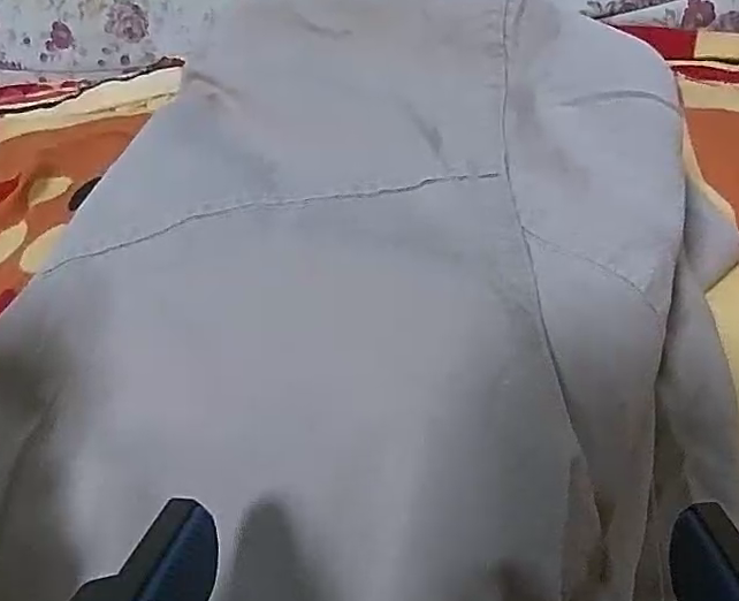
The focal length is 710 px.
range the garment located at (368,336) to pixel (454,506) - 4.5 cm
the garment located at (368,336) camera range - 15.0 cm
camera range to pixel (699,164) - 29.7 cm
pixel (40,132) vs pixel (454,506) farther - pixel (40,132)
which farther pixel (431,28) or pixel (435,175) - pixel (431,28)
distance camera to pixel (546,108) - 18.6 cm
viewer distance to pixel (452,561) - 11.1 cm
